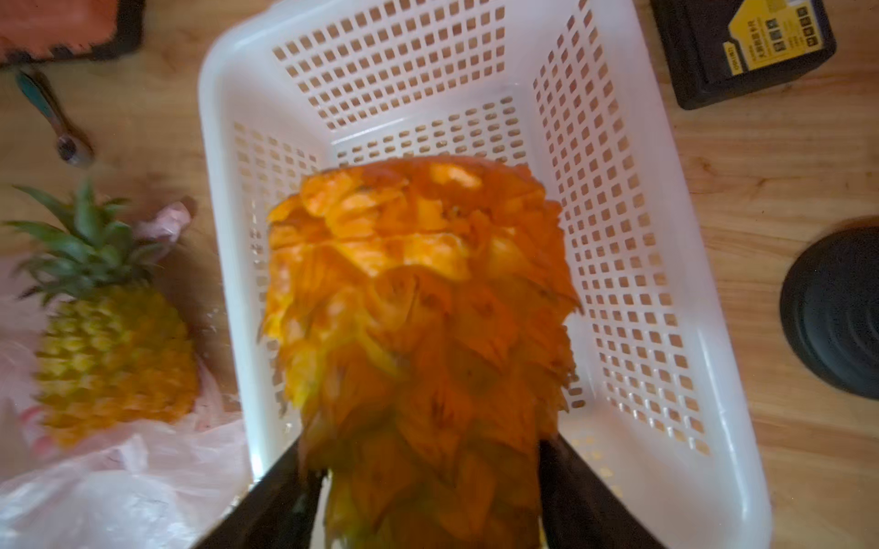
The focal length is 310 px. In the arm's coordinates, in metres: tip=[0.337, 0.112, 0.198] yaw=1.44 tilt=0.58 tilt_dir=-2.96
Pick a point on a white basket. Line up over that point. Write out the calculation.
White basket: at (334, 83)
Going straight down, the gripper lands at: (471, 348)
Gap right in the image ≈ -0.103 m
Gap up in the image ≈ 0.197 m
Image right, in the arm's axes = (cos(yaw), sin(yaw)) = (cos(1.44), sin(1.44)) = (0.130, 0.991)
Image up, in the arm's axes = (-sin(yaw), cos(yaw)) = (-0.991, 0.130)
Move = gap right · image right + gap up · image up = -0.103 · (0.130, 0.991) + 0.197 · (-0.991, 0.130) = (-0.209, -0.076) m
Target = tip + move = (0.337, 0.112) + (-0.209, -0.076) = (0.128, 0.036) m
Length of the move = √((-0.209)² + (-0.076)²) = 0.222 m
Already lined up (within 0.02 m)? 0.222 ≥ 0.02, so no
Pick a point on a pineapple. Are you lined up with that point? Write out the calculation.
Pineapple: at (117, 372)
Going straight down, the gripper lands at: (471, 348)
Gap right in the image ≈ -0.277 m
Gap up in the image ≈ -0.017 m
Image right, in the arm's axes = (cos(yaw), sin(yaw)) = (cos(1.44), sin(1.44)) = (0.130, 0.991)
Image up, in the arm's axes = (-sin(yaw), cos(yaw)) = (-0.991, 0.130)
Move = gap right · image right + gap up · image up = -0.277 · (0.130, 0.991) + (-0.017) · (-0.991, 0.130) = (-0.019, -0.277) m
Target = tip + move = (0.337, 0.112) + (-0.019, -0.277) = (0.318, -0.165) m
Length of the move = √((-0.019)² + (-0.277)²) = 0.278 m
Lined up (within 0.02 m)? 0.278 ≥ 0.02, so no
